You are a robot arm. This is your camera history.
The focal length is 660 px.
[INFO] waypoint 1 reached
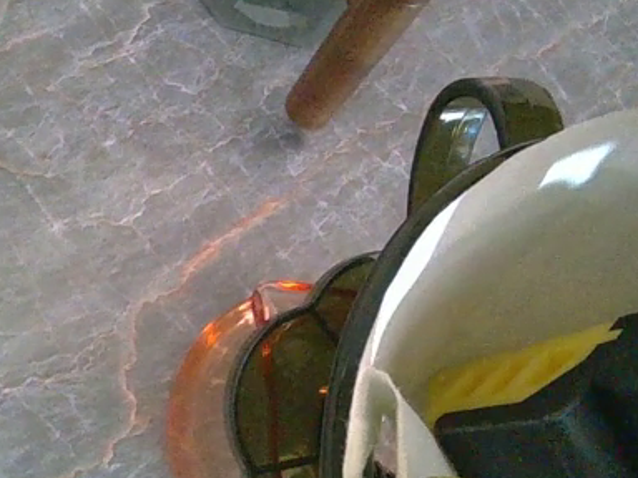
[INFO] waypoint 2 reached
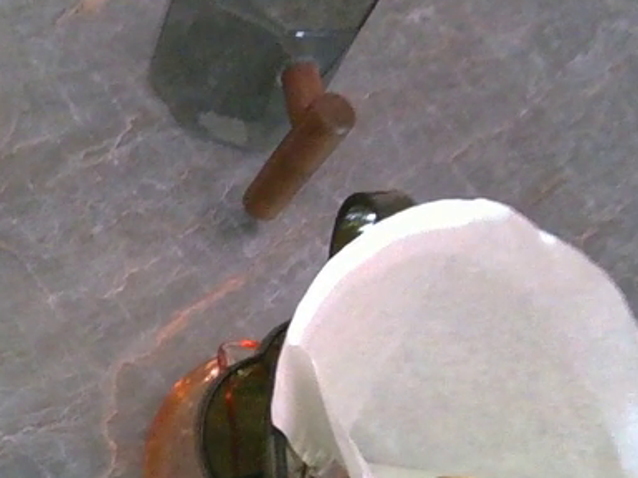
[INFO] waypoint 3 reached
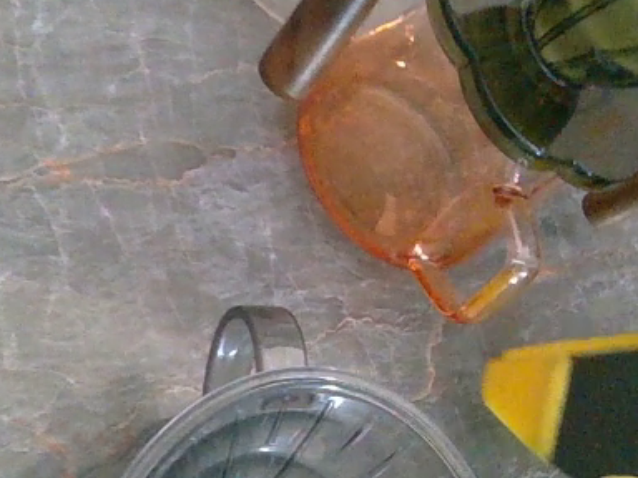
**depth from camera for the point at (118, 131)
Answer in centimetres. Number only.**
23.3

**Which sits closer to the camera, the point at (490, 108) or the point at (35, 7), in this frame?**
point at (490, 108)

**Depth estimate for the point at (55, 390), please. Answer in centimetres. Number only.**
19.2

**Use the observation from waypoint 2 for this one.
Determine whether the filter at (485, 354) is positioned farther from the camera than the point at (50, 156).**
No.

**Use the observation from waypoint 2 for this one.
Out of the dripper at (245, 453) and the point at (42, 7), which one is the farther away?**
point at (42, 7)

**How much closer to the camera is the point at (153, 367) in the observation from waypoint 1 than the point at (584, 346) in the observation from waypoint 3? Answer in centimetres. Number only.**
3.8

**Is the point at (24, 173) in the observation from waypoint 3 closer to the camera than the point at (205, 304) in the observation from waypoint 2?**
Yes.

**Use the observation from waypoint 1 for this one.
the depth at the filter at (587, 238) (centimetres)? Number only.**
11.1

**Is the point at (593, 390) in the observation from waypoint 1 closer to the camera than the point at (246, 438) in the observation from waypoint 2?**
Yes.

